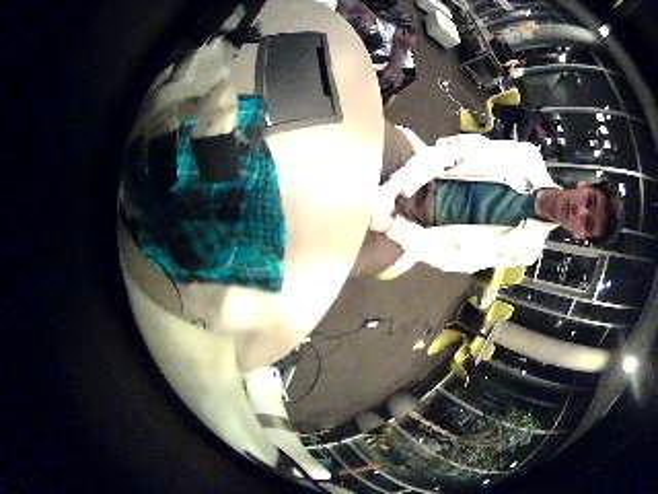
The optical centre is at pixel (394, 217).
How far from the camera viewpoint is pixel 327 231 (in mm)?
233

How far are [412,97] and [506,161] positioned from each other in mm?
1295

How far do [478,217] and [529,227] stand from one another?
0.594 feet

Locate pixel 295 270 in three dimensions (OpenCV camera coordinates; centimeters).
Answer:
(-15.3, 8.1, 20.4)

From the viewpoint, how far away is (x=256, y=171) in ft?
0.50

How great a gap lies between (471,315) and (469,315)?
0.130ft

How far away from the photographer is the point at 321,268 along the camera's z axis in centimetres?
23.0

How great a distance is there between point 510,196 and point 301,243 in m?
0.58

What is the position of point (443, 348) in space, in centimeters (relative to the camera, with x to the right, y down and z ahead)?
(75.8, 206.0, 189.1)

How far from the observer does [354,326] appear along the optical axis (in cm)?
112.2

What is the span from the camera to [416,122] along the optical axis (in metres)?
1.31

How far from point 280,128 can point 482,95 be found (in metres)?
3.62

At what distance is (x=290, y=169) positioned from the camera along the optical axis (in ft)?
0.62

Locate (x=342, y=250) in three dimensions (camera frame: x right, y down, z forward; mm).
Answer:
(-89, 55, 250)

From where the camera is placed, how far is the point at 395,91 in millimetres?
533

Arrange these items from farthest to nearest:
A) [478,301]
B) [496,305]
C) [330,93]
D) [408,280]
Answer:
1. [478,301]
2. [496,305]
3. [408,280]
4. [330,93]

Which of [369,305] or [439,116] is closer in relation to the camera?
[369,305]

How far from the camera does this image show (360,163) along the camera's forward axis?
25.8 cm

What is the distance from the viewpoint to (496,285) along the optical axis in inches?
83.47

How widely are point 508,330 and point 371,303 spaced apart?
3.21 m

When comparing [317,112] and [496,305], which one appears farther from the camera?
[496,305]

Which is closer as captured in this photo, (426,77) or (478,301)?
(426,77)

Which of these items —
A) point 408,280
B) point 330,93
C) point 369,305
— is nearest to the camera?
point 330,93
